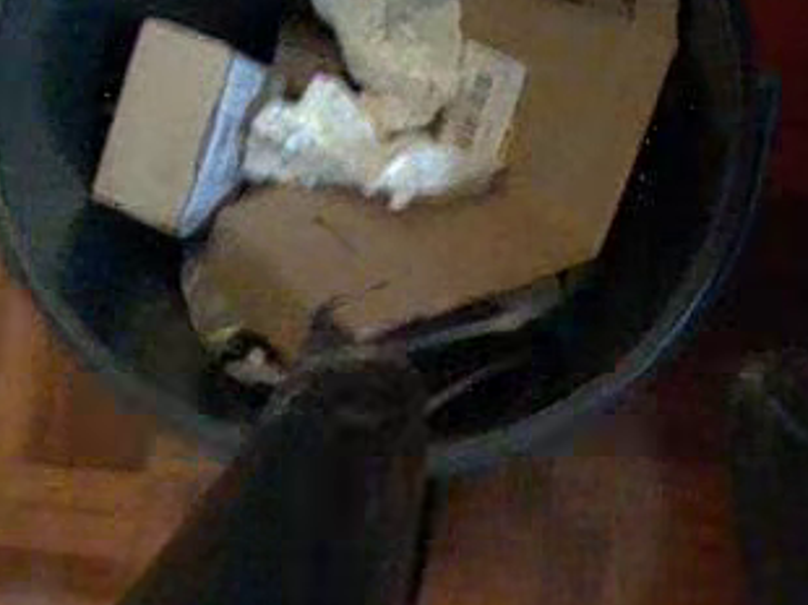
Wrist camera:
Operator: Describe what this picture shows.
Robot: A blurry view looks down into a dark round bin containing brown cardboard, crumpled white paper and a small box, with a reddish-brown floor around it.
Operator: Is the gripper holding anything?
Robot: The image is too dark and blurry around the gripper to tell for sure whether it is holding anything.
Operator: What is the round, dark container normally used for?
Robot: It is normally used for collecting rubbish.
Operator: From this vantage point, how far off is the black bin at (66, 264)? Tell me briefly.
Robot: 15.5 in.
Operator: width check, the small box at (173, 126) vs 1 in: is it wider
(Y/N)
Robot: Y
